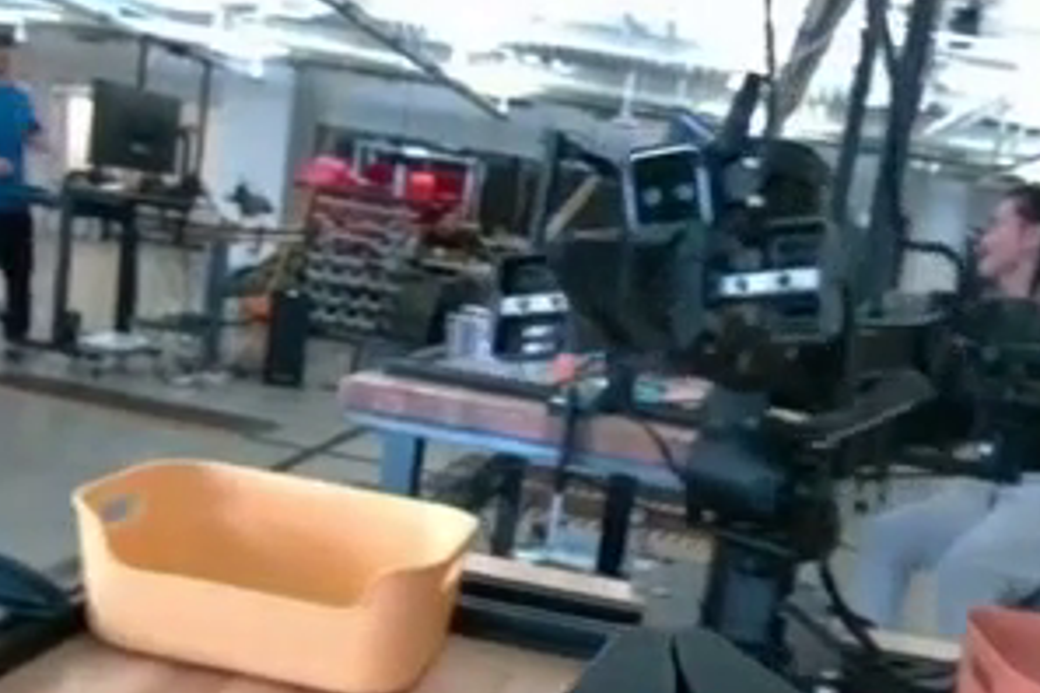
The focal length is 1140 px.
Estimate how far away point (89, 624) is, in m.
0.619
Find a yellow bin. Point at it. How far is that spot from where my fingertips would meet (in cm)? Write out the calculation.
Where the fingertips would meet: at (686, 687), depth ≈ 11.0 cm
Yellow bin: at (229, 607), depth ≈ 58.2 cm
Forward = object depth - fingertip depth = 58.2 - 11.0 = 47.2 cm
Right of the fingertips ≈ -19.1 cm
Down from the fingertips ≈ 4.2 cm
Straight-line distance = sqrt(forward^2 + right^2 + down^2) = sqrt(47.2^2 + (-19.1)^2 + 4.2^2) = 51.1 cm
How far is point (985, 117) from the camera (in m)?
4.490
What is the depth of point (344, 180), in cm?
475.4
